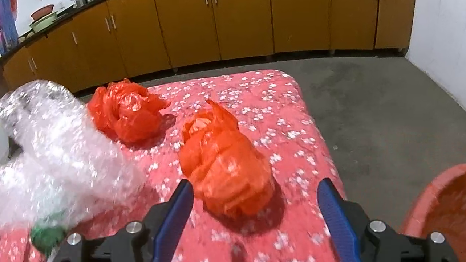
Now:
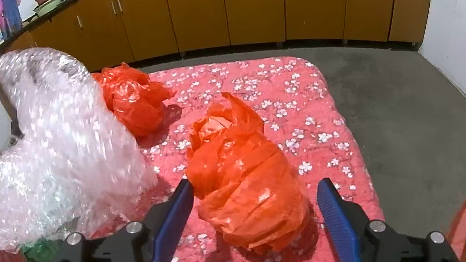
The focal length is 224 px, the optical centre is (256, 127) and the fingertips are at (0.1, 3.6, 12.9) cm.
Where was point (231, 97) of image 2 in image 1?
[213, 103]
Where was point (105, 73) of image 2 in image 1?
[111, 87]
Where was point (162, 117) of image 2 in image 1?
[159, 123]
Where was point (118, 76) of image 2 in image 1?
[122, 89]
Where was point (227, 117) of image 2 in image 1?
[209, 117]
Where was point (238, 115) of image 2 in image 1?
[217, 115]
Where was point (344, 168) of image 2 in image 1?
[308, 157]
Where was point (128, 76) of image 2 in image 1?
[130, 89]
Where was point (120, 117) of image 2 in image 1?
[124, 124]
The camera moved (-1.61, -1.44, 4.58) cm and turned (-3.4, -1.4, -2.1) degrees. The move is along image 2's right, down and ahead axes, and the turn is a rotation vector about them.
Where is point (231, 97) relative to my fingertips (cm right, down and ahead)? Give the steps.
Same point in image 1: (213, 103)
Lens distortion: small
Without the rotation = (213, 103) rotated by (3.4, 1.4, 2.1) degrees = (219, 88)
Parallax in x = 219 - 231 = -12 px
Pixels from centre = 219 - 256 = -37 px
Depth = (focal length * move right - pixels from centre * move ahead) / parallax = (224 * (-1.61) - (-37) * 4.58) / (-12) = (-360.64 - (-169.46)) / (-12) = -191.18 / (-12) = 15.9 cm
Right of the camera = (x - centre x) * depth / focal length = (231 - 256) * 15.9 / 224 = -1.8 cm
Down from the camera = (y - centre y) * depth / focal length = (97 - 127) * 15.9 / 224 = -2.1 cm
Offset = (right, down, depth) - fingertips = (-1.8, -2.1, 15.9) - (0.1, 3.6, 12.9) = (-1.9, -5.7, 3.0) cm
Between the fingers? no
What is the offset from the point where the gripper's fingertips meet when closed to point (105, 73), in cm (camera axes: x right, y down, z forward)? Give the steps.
Same point in image 1: (111, 87)
Lens distortion: noticeable, but triangulation still works here
Without the rotation = (111, 87) rotated by (3.4, 1.4, 2.1) degrees = (119, 69)
Parallax in x = 119 - 105 = 14 px
Pixels from centre = 119 - 256 = -137 px
Depth = (focal length * move right - pixels from centre * move ahead) / parallax = (224 * (-1.61) - (-137) * 4.58) / 14 = (-360.64 - (-627.46)) / 14 = 266.82 / 14 = 19.1 cm
Right of the camera ~ -16.0 cm
Down from the camera ~ -5.7 cm
Offset = (right, down, depth) - fingertips = (-16.0, -5.7, 19.1) - (0.1, 3.6, 12.9) = (-16.1, -9.3, 6.2) cm
Between the fingers? no
